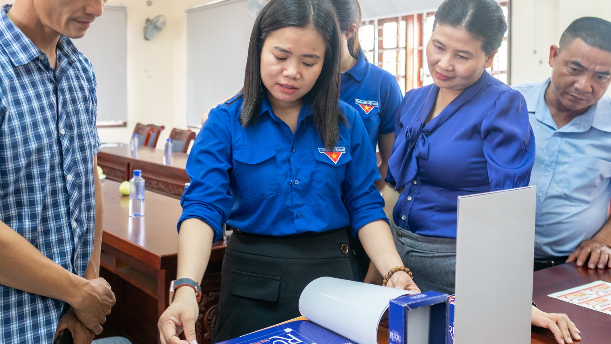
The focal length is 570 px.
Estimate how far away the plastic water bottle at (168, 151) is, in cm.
472.3
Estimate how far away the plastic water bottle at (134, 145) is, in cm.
521.5
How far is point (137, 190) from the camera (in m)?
2.543
